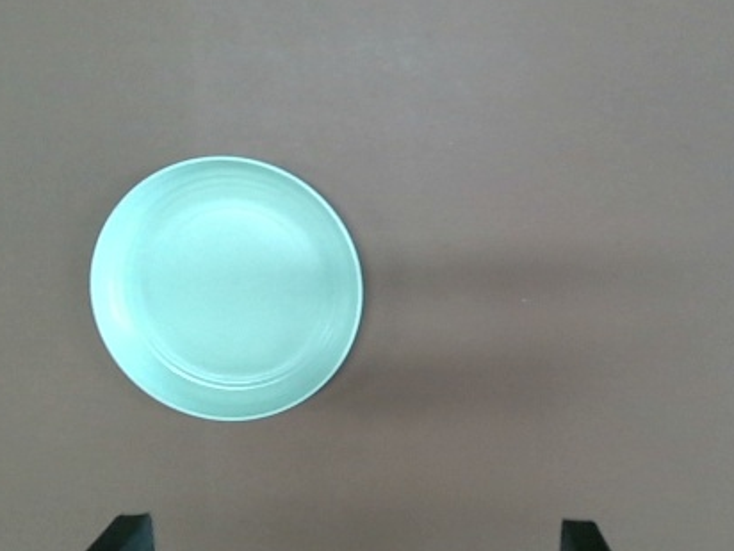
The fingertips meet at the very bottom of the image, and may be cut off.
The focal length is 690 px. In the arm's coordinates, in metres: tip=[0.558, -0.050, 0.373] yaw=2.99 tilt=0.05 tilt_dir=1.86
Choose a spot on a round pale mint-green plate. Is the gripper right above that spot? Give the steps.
Round pale mint-green plate: at (223, 263)
Spot straight below the gripper: (380, 283)
Offset right in the picture ~ -0.119 m
Offset up in the picture ~ 0.018 m
Picture right, in the arm's axes = (cos(yaw), sin(yaw)) = (cos(2.99), sin(2.99)) = (-0.989, 0.151)
Picture up, in the arm's axes = (-sin(yaw), cos(yaw)) = (-0.151, -0.989)
Move = offset right * picture right + offset up * picture up = -0.119 * (-0.989, 0.151) + 0.018 * (-0.151, -0.989) = (0.115, -0.036) m
Target = tip + move = (0.558, -0.050) + (0.115, -0.036) = (0.673, -0.086) m
Length of the move = sqrt(0.115**2 + (-0.036)**2) = 0.121 m
Lined up (within 0.02 m)? 0.121 >= 0.02, so no
